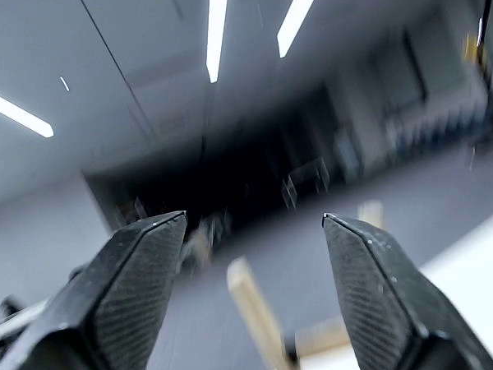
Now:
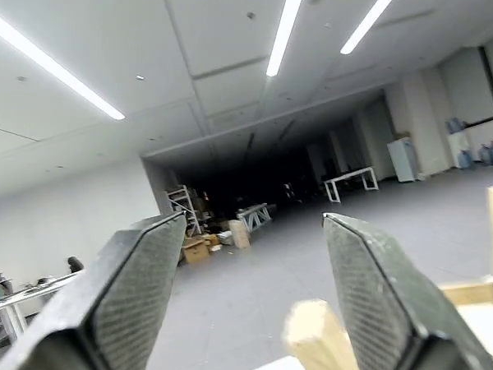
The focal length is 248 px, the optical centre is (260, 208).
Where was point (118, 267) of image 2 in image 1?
on the gripper
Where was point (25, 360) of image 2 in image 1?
on the gripper
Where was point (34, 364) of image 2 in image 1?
on the gripper
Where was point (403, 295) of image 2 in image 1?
on the gripper
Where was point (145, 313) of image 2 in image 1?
on the gripper
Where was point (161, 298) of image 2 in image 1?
on the gripper
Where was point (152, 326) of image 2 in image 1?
on the gripper
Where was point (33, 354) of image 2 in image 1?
on the gripper
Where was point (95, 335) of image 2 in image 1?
on the gripper
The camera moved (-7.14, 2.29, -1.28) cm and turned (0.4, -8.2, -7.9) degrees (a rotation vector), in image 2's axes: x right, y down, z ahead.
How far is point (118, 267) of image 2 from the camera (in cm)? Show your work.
Match in image 1: it moves with the camera, so can't triangulate
Depth ≈ 6.0 cm
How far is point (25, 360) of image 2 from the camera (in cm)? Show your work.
Match in image 1: it moves with the camera, so can't triangulate
Depth ≈ 4.0 cm
